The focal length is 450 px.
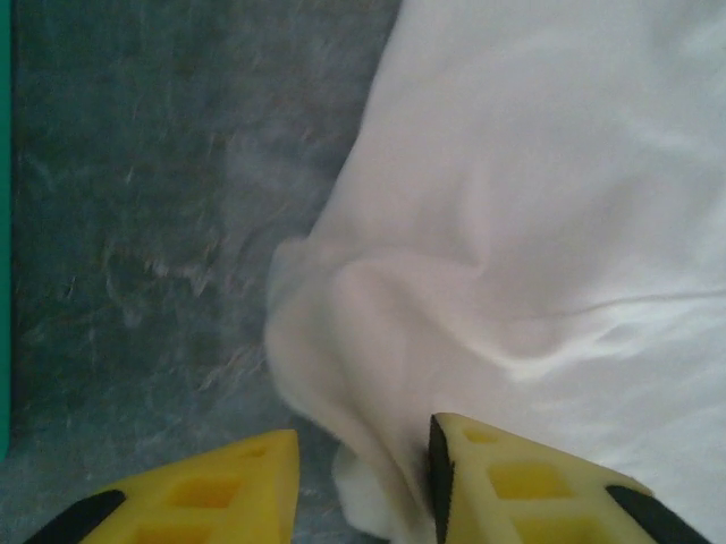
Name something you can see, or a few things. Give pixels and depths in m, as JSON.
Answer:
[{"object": "shirt", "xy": [545, 228], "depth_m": 0.145}]

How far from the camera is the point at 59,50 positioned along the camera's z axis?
0.14m

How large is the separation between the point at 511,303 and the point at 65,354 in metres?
0.15

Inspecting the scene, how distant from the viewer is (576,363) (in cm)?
14.8

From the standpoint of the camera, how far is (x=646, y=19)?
14.1cm

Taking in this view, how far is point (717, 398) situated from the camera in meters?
0.15

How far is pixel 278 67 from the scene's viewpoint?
5.59 inches

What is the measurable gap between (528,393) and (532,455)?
0.08 m

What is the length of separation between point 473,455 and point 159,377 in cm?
11.4

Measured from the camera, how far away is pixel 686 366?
5.83 inches

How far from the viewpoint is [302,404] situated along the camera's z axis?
140mm

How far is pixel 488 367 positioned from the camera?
144mm

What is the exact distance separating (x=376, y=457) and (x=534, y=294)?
0.07 meters

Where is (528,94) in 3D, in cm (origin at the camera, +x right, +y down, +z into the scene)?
(5.5, -5.7, 14.2)

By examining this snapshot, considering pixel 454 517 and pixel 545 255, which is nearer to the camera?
pixel 454 517

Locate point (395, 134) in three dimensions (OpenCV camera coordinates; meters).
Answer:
(0.012, -0.045, 0.143)

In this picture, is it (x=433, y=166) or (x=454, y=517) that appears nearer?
(x=454, y=517)
